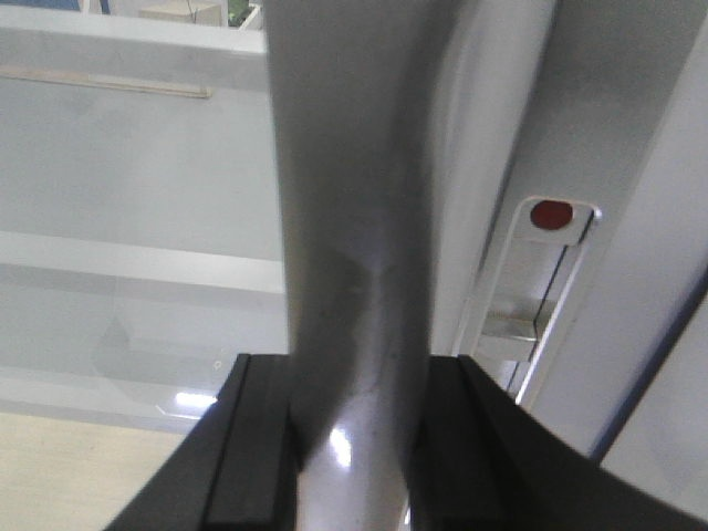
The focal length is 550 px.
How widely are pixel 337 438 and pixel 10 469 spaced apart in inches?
47.86

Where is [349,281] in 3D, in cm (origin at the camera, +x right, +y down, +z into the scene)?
(-0.1, 0.5, 7.0)

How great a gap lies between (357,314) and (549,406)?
0.622ft

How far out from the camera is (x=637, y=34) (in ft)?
0.52

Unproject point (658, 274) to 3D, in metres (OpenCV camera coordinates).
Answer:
(0.110, 0.011, 0.202)

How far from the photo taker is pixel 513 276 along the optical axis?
0.704 feet

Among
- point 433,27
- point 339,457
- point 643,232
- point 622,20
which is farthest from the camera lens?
point 643,232

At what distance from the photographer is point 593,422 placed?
233 millimetres

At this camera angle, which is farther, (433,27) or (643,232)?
(643,232)

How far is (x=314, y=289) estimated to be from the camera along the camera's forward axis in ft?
0.23

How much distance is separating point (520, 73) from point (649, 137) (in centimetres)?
4.9

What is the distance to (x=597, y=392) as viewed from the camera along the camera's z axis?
22.7 centimetres

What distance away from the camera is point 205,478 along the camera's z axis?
0.232 ft

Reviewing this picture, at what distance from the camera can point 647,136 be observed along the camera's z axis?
0.17 metres

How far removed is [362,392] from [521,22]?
0.11 meters

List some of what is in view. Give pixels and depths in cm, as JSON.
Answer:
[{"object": "curved grey pull handle", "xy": [354, 278], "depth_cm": 6.9}]

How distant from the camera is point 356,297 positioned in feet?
0.23

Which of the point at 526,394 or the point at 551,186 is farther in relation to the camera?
the point at 526,394
